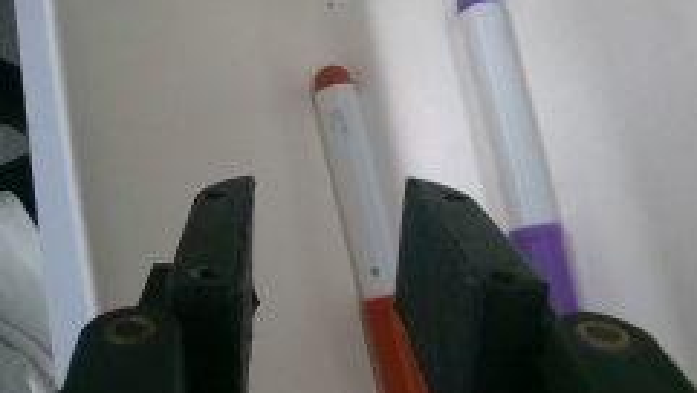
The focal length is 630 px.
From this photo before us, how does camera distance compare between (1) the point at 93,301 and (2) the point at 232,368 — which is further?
(1) the point at 93,301

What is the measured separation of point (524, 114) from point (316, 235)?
81 mm

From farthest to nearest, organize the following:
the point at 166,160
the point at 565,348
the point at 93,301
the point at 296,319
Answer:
1. the point at 296,319
2. the point at 166,160
3. the point at 93,301
4. the point at 565,348

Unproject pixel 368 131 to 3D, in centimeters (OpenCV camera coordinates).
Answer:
(0.7, -2.4, 23.8)

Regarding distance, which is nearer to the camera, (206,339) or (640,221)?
(206,339)

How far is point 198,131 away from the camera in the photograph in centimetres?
15.5

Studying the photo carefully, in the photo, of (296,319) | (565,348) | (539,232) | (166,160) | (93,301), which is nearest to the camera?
(565,348)

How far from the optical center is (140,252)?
11.4cm

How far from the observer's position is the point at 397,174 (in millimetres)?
238

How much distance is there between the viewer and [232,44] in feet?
0.604

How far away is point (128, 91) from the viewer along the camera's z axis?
0.431 ft

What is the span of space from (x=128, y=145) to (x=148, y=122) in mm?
11

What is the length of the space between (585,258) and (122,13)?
0.166m

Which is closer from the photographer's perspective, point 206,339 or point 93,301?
point 206,339

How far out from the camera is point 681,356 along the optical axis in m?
0.212

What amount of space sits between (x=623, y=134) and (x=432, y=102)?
6.4 cm

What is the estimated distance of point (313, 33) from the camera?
242 millimetres

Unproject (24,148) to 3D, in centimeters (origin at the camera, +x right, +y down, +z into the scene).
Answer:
(-59.4, -8.7, 108.6)

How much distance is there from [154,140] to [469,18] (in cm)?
14.3

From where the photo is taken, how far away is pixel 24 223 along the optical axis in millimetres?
386

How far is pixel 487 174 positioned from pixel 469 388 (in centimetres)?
15.7

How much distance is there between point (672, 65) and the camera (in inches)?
8.66

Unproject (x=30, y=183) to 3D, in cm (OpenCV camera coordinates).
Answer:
(-22.8, -0.9, 42.6)
